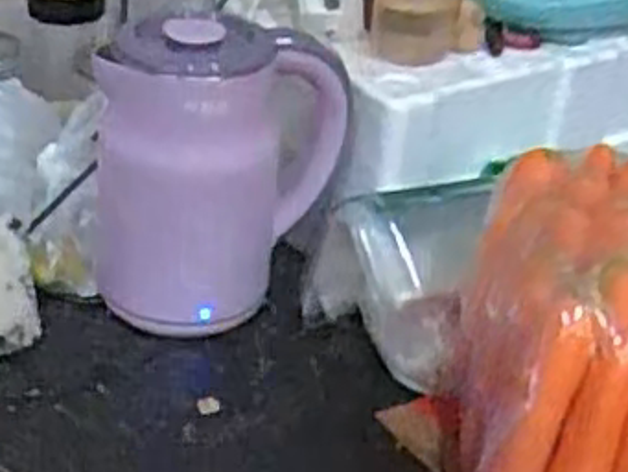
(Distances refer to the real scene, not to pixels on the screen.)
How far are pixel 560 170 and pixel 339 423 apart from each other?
252 millimetres

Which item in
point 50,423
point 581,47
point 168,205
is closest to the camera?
point 50,423

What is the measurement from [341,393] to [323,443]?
6.6cm

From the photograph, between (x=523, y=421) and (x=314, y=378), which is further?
(x=314, y=378)

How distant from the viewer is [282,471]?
816 millimetres

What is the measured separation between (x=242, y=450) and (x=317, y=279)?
0.180m

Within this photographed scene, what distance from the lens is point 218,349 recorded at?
0.906 m

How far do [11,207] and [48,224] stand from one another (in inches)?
1.45

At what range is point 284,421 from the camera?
0.879 m

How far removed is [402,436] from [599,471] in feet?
0.680

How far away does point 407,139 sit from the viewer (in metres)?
0.980

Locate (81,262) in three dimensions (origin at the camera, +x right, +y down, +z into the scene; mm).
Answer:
(-206, 23, 986)

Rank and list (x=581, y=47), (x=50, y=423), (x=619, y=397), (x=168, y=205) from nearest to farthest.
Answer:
1. (x=619, y=397)
2. (x=50, y=423)
3. (x=168, y=205)
4. (x=581, y=47)

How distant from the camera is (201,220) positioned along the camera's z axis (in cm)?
94.1

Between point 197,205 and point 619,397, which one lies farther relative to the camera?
point 197,205

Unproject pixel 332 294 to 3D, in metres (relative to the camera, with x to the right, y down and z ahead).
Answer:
(0.015, 0.049, 0.956)

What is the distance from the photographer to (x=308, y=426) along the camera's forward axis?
0.877 meters

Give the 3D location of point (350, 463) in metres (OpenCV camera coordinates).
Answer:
(0.028, 0.169, 0.832)

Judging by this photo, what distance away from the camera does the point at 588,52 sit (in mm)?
1061

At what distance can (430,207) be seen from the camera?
892 millimetres

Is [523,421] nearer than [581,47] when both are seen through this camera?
Yes

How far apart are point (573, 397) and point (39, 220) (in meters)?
0.522

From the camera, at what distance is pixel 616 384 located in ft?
2.128
